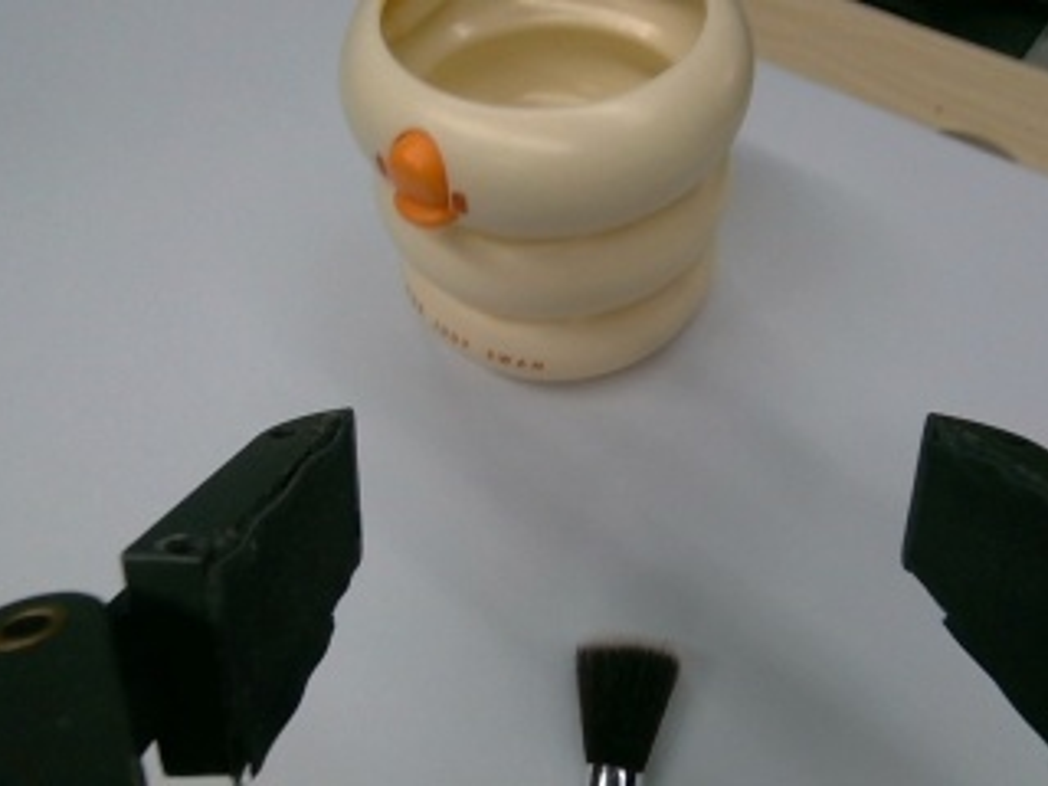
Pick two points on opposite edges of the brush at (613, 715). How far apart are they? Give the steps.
True size ≈ 1.9 cm
Opposite edges: (581, 715), (663, 715)
Size in the image = 663 - 581 = 82 px
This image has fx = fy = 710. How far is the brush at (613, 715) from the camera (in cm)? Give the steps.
Depth = focal length * true size / size in the image = 710 * 1.9 / 82 = 16.5 cm
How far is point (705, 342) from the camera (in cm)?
23.3
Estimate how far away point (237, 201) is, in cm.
27.7
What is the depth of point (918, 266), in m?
0.245
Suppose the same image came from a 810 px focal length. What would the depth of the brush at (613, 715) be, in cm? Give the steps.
Depth = focal length * true size / size in the image = 810 * 1.9 / 82 = 18.8 cm
